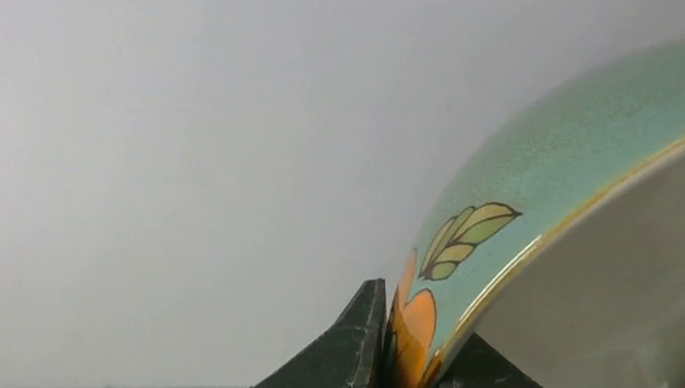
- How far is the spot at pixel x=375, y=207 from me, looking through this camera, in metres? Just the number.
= 0.325
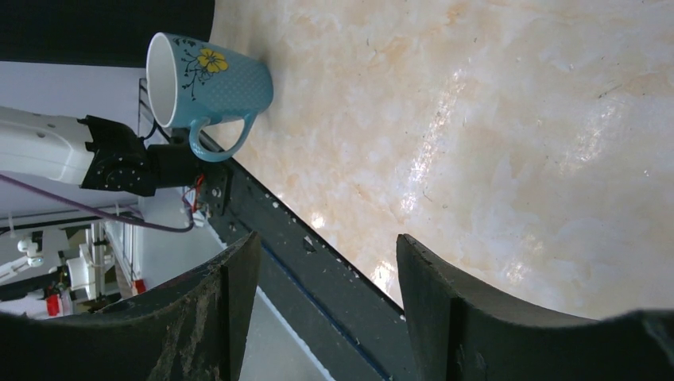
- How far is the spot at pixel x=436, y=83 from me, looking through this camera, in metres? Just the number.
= 0.228
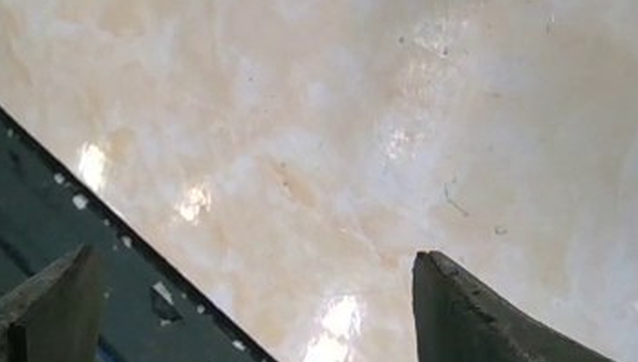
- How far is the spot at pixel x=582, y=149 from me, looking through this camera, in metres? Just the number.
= 0.199
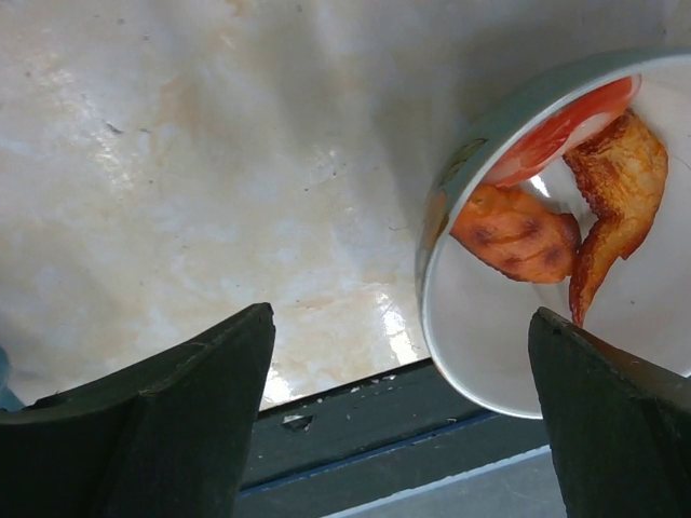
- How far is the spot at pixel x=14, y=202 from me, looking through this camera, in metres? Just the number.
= 0.209
